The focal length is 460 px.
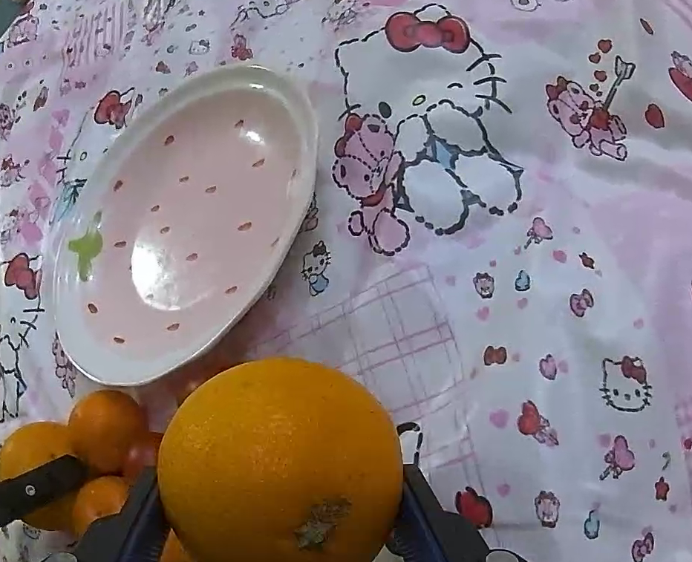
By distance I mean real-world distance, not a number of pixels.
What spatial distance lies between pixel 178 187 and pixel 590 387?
9.87 inches

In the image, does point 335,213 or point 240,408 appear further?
point 335,213

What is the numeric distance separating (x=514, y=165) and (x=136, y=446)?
21.2 cm

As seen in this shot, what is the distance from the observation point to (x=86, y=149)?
1.080 feet

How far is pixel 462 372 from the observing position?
0.497 feet

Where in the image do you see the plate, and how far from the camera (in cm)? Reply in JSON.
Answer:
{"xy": [299, 109], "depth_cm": 22.1}

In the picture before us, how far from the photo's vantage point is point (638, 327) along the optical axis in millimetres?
126

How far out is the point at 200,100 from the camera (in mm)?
270

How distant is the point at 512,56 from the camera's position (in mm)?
189

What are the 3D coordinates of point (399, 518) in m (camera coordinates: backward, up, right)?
(-0.097, -0.055, 0.014)

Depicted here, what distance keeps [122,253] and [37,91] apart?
31.3cm

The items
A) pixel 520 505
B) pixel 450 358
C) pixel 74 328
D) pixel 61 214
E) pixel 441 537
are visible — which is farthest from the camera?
pixel 61 214

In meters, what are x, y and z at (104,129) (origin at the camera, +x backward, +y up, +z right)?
(-0.332, 0.135, -0.195)

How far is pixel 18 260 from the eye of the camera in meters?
0.298

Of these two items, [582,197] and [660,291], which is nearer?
[660,291]

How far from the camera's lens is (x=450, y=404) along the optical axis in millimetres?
148

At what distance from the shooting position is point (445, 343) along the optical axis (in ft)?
0.522
